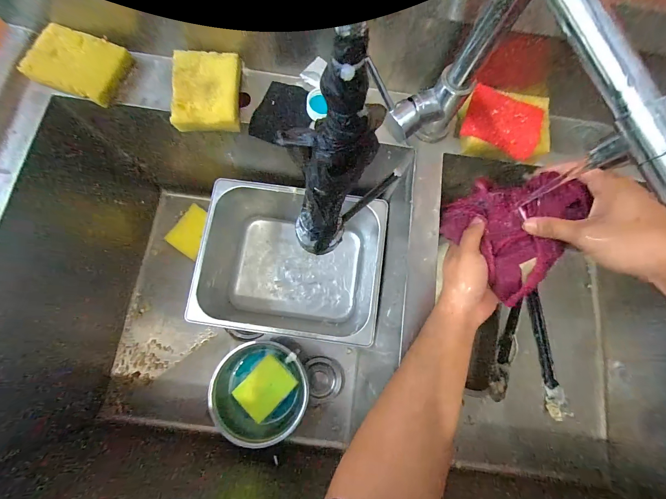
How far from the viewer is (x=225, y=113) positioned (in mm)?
372

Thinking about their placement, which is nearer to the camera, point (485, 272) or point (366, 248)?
point (485, 272)

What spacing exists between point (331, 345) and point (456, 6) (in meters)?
0.597

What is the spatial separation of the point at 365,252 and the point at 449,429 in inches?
16.06

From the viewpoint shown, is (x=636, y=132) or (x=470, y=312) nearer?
(x=636, y=132)

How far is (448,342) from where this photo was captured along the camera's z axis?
1.027 feet

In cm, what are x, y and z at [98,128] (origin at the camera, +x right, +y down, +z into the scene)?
(-42.3, -21.7, 52.9)

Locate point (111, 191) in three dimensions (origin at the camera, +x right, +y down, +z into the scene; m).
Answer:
(-0.432, -0.112, 0.572)

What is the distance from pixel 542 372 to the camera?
661 millimetres

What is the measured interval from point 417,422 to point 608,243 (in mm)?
235

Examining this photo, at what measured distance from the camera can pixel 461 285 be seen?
12.89 inches

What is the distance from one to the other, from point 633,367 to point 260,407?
30.73 inches

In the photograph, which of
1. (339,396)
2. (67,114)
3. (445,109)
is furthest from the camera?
(339,396)

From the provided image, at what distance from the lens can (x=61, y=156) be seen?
0.474 meters

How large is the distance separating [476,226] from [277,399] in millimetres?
492

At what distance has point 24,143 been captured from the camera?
1.264ft

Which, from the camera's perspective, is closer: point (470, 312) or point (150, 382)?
point (470, 312)

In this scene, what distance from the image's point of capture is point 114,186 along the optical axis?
58.0 centimetres

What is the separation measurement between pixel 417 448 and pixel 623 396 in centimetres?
65.8

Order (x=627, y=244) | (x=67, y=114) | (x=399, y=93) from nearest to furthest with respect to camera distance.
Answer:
(x=627, y=244)
(x=399, y=93)
(x=67, y=114)

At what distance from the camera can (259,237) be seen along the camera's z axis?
0.677m

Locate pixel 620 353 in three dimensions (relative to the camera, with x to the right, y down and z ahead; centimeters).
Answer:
(62.5, 22.7, 64.5)

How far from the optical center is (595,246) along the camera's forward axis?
266 millimetres
